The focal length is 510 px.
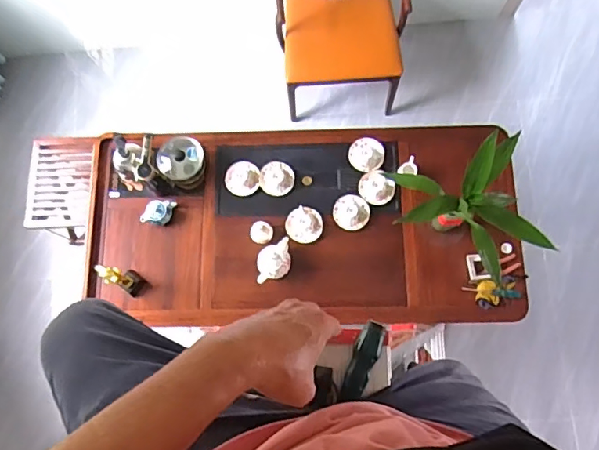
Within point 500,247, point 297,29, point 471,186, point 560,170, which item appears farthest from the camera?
point 560,170

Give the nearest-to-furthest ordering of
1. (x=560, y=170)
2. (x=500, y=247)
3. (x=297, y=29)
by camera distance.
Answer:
(x=500, y=247) → (x=297, y=29) → (x=560, y=170)

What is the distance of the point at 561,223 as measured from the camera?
7.941ft

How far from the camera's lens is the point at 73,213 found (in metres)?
2.459

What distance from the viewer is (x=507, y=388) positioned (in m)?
2.352

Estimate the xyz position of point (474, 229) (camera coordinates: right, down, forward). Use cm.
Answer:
(51.5, 1.3, 149.2)

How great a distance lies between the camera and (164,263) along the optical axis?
185.5cm

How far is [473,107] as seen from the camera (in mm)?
2590

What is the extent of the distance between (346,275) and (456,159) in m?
0.579

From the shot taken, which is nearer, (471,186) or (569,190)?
(471,186)

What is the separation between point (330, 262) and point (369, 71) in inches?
39.07

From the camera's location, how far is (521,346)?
7.702ft

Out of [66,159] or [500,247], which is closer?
[500,247]

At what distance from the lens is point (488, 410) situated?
601 millimetres

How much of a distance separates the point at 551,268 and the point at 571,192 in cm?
39.8

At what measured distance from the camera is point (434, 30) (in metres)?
2.572

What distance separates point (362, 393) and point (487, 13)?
253.3 centimetres

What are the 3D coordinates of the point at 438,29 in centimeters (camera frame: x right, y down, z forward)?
(70.4, -99.2, 257.1)

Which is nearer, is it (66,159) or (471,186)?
(471,186)

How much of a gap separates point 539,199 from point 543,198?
22 mm

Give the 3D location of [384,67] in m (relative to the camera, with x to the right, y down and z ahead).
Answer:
(0.385, -0.709, 2.285)

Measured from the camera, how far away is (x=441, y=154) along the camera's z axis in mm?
1840

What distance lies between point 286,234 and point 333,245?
171 mm
